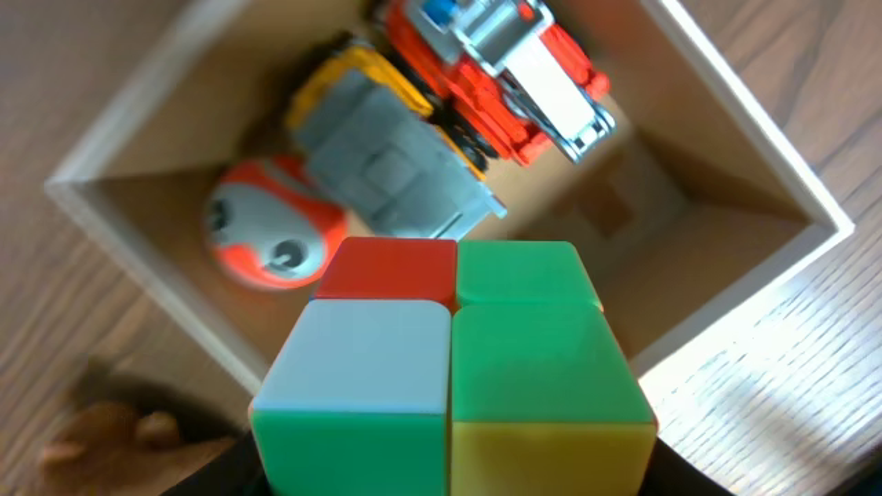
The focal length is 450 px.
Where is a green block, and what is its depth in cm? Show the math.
Location: (540, 365)
Edges: (452, 363), (626, 363)
Size in the image = 626 - 452 = 174 px
Real size ~ 2.5 cm
Distance = focal length * real size / size in the image = 450 * 2.5 / 174 = 6.5 cm
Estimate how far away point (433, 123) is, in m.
0.197
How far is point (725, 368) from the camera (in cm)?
25.1
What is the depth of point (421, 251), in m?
0.089
